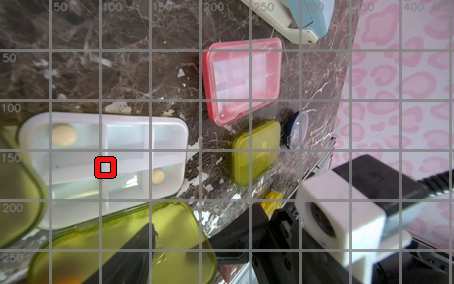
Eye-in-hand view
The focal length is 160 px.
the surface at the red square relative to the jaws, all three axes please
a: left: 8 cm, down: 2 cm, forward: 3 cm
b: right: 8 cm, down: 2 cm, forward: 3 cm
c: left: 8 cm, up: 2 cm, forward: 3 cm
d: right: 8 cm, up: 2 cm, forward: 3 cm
c: left: 8 cm, up: 2 cm, forward: 3 cm
